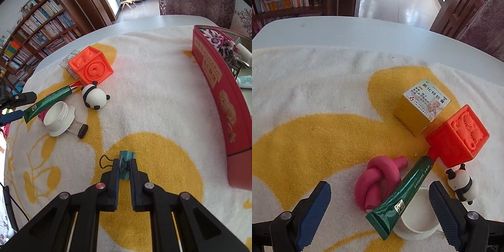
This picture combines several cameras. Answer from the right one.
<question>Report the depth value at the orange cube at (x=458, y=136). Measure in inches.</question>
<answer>About 6.3 inches from the camera.</answer>
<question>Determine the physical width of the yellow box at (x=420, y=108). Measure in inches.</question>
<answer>roughly 1.8 inches</answer>
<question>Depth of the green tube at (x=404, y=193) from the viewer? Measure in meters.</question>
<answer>0.135 meters or so.</answer>
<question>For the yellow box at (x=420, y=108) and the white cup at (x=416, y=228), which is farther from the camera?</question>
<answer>The yellow box is deeper.</answer>
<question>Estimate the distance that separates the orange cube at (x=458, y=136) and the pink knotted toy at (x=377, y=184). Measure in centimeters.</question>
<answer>Approximately 10.0 centimeters.</answer>
